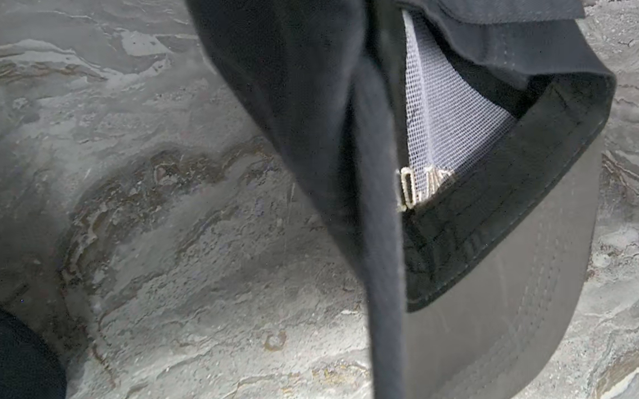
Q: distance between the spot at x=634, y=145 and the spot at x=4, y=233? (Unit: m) 0.495 meters
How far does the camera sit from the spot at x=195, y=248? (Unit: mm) 279 millimeters
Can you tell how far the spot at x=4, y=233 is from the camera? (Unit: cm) 28.2 centimeters
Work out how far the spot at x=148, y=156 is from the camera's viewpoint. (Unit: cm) 29.7 centimeters
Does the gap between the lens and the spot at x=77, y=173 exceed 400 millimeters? no
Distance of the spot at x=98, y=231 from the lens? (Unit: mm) 282 millimeters
